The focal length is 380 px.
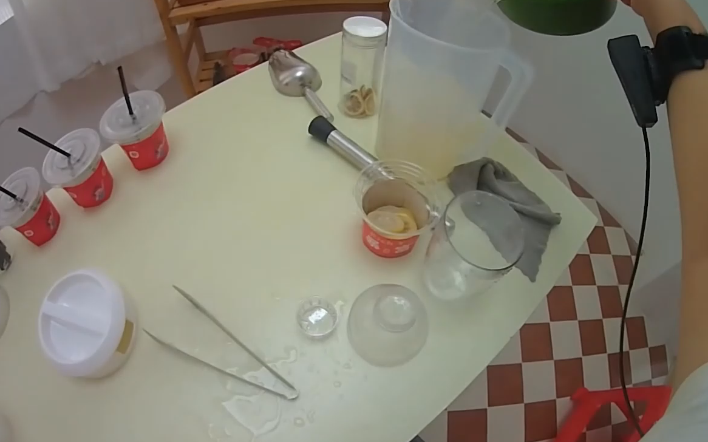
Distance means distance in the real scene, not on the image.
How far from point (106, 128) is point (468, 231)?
0.502 metres

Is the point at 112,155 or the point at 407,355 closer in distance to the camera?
the point at 407,355

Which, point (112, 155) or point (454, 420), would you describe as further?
point (454, 420)

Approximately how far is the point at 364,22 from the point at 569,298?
1.285m

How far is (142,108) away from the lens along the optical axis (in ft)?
1.440

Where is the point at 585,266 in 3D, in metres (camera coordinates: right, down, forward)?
(0.988, 0.169, 1.354)

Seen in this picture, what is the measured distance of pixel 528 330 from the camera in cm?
117.6

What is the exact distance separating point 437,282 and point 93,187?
47.5cm

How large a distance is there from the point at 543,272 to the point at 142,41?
1.320m

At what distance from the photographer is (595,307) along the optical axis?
4.167ft

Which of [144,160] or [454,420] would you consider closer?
[144,160]

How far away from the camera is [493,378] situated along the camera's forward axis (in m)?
1.088

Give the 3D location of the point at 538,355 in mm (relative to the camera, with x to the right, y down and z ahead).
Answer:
(661, 454, 1135)

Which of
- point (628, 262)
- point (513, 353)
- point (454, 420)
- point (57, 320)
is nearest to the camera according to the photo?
point (57, 320)

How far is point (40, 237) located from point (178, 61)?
689 mm

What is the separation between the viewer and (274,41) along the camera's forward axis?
121.1 centimetres

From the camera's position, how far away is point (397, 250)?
0.428 meters

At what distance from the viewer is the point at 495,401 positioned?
105.0cm

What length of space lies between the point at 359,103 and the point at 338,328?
33.8cm

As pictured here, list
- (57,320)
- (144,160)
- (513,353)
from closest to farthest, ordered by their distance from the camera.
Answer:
(57,320) → (144,160) → (513,353)

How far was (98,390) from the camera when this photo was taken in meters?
0.309

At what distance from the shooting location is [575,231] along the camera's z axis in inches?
19.57

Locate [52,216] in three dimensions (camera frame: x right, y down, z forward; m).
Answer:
(-0.434, -0.015, 0.412)
